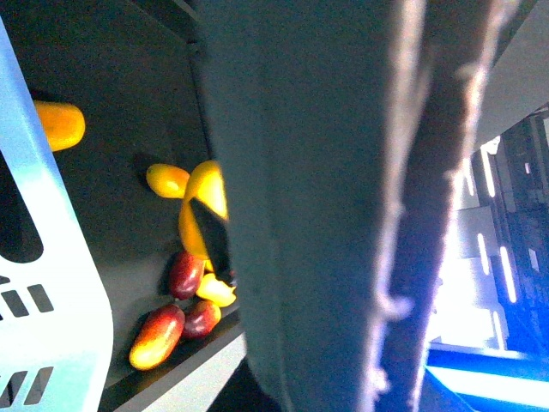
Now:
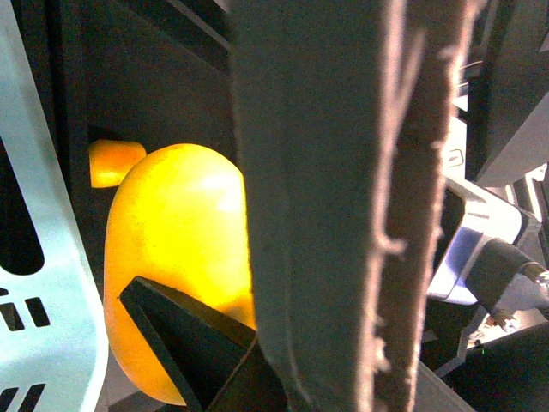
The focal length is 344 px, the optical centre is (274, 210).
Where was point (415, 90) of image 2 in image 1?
on the gripper
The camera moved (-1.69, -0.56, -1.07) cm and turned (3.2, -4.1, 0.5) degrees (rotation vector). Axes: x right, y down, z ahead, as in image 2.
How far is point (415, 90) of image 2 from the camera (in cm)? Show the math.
Same point in image 1: it moves with the camera, so can't triangulate
Estimated depth: about 3.8 cm
